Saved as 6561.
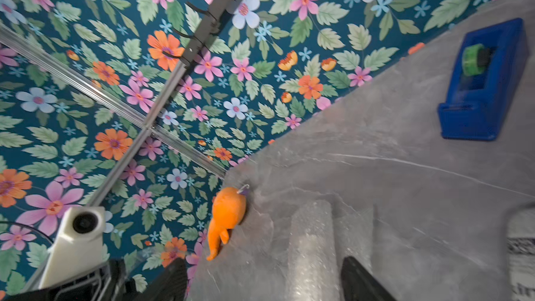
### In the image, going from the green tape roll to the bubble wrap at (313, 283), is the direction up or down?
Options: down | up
down

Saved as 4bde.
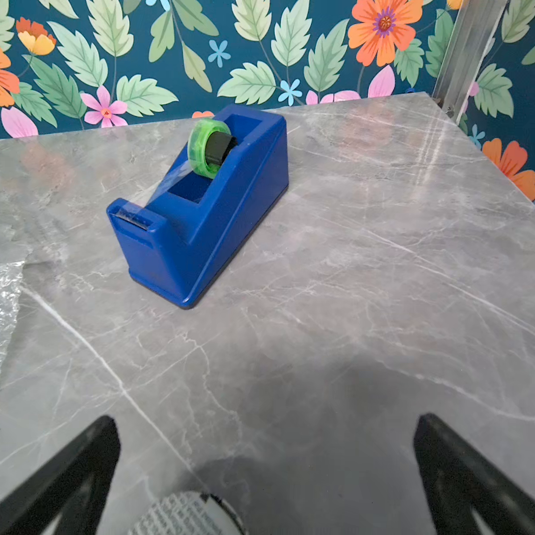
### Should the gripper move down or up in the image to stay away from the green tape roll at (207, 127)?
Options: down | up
down

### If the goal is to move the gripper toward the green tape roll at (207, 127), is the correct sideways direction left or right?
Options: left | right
left

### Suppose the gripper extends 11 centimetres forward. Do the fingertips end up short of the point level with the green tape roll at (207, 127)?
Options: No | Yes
Yes

